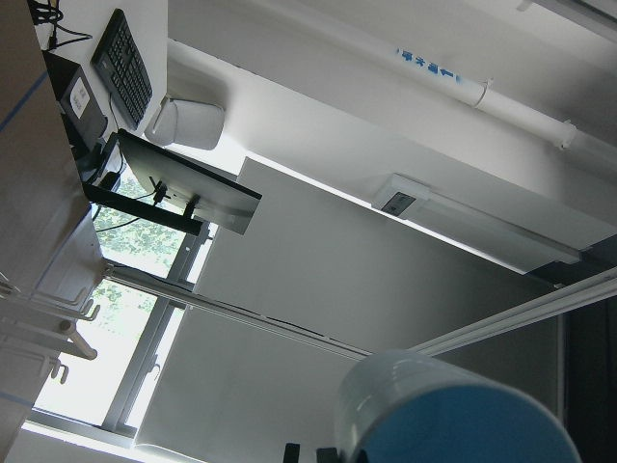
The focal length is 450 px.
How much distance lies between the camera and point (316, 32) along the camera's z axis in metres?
2.262

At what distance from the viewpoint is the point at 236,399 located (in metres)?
2.369

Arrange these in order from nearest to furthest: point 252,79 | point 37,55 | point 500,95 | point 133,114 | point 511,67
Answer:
point 37,55, point 133,114, point 252,79, point 500,95, point 511,67

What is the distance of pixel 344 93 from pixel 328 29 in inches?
12.52

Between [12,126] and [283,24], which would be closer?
[12,126]

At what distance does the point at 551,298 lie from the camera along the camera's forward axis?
2.657ft

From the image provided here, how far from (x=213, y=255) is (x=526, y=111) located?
6.192 ft

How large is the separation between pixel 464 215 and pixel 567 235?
62.5cm

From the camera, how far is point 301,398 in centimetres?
246.5

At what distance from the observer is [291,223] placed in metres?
2.738

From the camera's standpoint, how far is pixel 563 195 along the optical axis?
8.088 ft

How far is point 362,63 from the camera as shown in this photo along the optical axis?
237.0 centimetres

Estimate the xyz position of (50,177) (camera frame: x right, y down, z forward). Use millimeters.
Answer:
(-436, -95, 755)

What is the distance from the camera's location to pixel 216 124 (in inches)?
95.60

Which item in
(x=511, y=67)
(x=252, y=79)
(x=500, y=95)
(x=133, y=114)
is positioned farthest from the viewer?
(x=511, y=67)

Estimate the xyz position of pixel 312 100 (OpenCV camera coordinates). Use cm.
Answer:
(1.9, -66.6, 224.1)

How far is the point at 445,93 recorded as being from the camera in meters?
2.389

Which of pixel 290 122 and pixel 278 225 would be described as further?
pixel 278 225

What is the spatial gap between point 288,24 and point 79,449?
7.484 feet

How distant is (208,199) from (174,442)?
5.470 ft

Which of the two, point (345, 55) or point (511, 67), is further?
point (511, 67)

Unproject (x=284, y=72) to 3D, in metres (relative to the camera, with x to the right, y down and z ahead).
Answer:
(-0.120, -0.804, 2.235)

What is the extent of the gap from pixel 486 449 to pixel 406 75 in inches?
92.81
